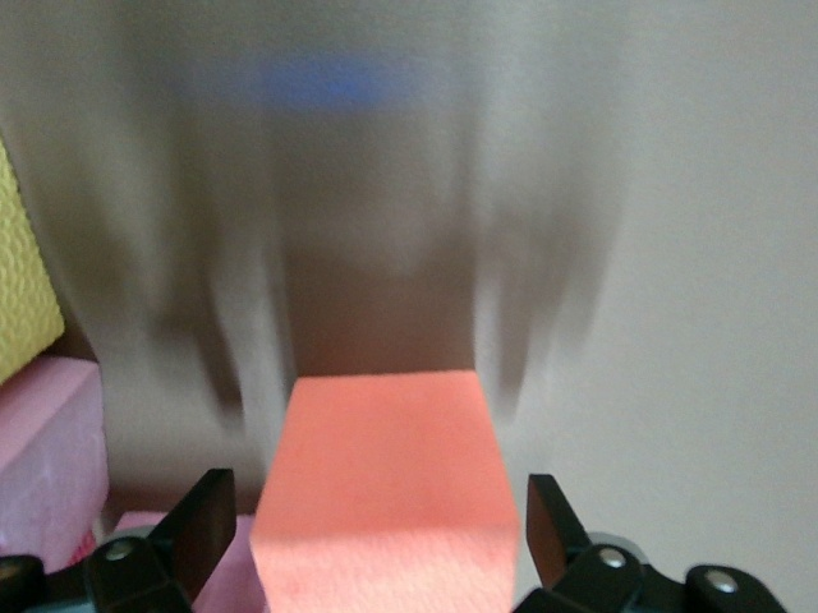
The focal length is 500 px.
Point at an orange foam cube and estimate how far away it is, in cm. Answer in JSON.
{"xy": [384, 492], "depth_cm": 11.5}
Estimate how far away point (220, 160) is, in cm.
12.7
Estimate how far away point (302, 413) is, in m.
0.143
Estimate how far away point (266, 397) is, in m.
0.161
